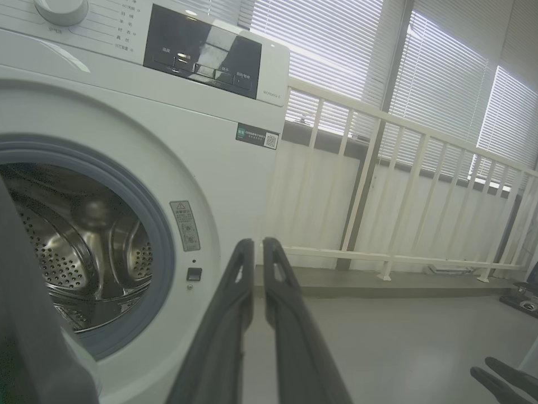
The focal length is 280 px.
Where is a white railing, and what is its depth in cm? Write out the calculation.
Pixel: (397, 232)
Opposite edges: (377, 265), (423, 125)
Size in the image = sqrt((423 - 377)**2 + (265 - 125)**2) = 147 px
Physical size ~ 92.9 cm
Depth = focal length * physical size / size in the image = 280 * 92.9 / 147 = 177.0 cm
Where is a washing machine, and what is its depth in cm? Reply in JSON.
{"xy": [120, 93], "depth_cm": 33.7}
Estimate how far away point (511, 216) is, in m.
2.366
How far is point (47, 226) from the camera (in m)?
0.636
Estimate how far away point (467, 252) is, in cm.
224.8
